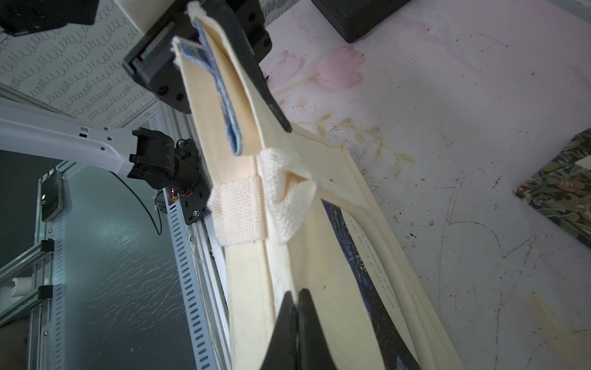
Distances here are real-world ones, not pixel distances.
- distance between the spot at pixel 395,116 and the spot at pixel 495,91: 15.3 cm
- distance between the spot at pixel 281,329 and the spot at pixel 73,147: 40.8 cm
- distance between the spot at pixel 340,19 and the spot at pixel 495,33: 27.7 cm
- the spot at pixel 495,33 to the spot at pixel 281,329 depth separation: 30.2 cm
- the spot at pixel 340,19 distance to camera: 42.9 cm
